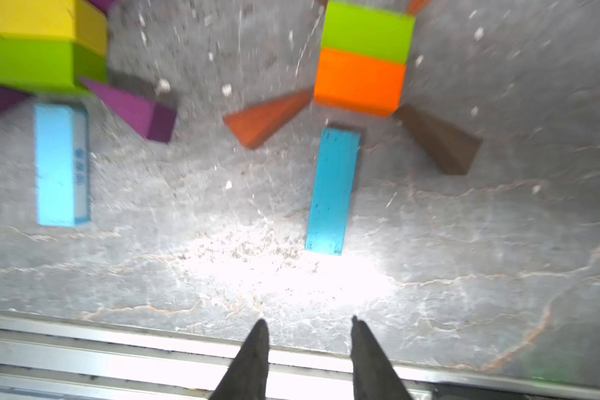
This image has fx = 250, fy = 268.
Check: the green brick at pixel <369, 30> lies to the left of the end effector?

No

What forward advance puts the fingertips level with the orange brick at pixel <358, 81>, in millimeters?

123mm

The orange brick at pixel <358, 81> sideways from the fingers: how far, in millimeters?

Right: 28mm

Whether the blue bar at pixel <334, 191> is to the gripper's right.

Yes

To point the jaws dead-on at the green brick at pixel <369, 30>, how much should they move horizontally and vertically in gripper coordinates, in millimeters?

Right: 36mm; up: 100mm

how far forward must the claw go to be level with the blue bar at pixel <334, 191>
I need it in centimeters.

11cm

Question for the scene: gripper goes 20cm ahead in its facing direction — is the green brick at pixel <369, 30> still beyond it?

No

